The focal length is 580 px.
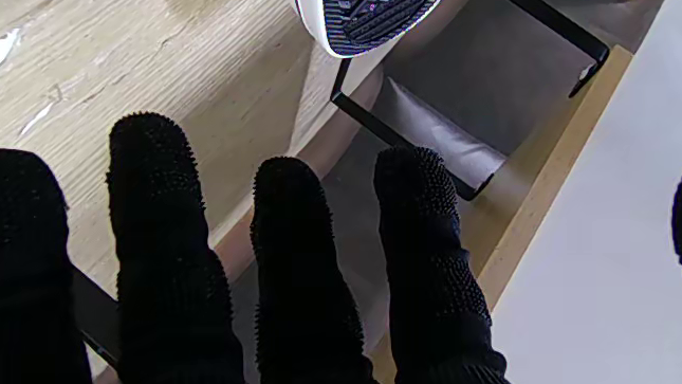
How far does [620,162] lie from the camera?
60.7 centimetres

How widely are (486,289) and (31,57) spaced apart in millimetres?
196

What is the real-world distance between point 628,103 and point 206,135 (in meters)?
0.508

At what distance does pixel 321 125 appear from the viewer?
0.546 metres

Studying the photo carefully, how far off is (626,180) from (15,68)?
1.913ft

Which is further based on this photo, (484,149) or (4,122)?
(484,149)

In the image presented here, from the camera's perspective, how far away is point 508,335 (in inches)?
20.33

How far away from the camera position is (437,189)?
126 millimetres

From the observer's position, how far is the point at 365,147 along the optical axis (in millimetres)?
564

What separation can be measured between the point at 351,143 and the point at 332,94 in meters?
0.075

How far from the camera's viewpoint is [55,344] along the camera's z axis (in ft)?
0.312

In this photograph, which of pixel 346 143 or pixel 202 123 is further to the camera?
pixel 346 143

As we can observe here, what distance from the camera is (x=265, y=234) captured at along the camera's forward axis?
11.6 cm

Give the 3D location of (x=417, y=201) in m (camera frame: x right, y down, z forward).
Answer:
(0.016, 0.002, 0.123)

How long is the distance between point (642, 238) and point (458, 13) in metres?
0.304

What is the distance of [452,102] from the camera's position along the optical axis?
2.003ft

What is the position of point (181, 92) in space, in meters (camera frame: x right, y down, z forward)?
(-0.072, -0.045, 0.254)

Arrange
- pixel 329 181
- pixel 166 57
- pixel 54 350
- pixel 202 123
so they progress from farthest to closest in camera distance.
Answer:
pixel 329 181 > pixel 202 123 > pixel 166 57 > pixel 54 350

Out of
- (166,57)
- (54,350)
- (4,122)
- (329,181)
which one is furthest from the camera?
(329,181)

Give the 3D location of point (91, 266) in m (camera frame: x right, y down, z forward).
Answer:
(-0.129, 0.038, 0.293)

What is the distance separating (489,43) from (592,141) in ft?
0.496

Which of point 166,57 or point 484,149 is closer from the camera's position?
point 166,57

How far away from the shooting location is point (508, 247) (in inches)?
10.53
